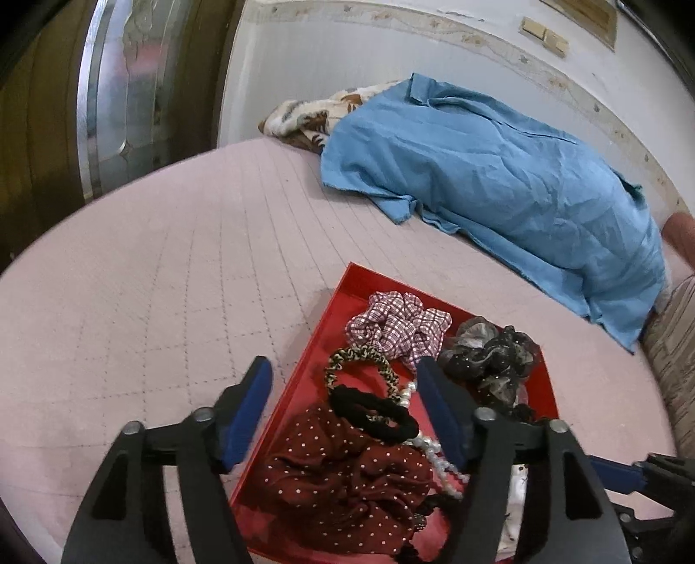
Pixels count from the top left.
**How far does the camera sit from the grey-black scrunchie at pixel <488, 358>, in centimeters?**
17.9 centimeters

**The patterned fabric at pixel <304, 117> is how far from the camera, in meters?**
0.536 meters

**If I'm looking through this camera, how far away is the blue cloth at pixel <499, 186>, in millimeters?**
427 millimeters

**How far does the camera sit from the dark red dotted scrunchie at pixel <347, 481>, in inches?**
4.4 inches

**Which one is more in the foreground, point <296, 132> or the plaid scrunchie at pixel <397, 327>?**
the plaid scrunchie at pixel <397, 327>

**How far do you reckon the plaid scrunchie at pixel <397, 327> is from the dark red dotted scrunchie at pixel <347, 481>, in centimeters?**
11.7 centimeters

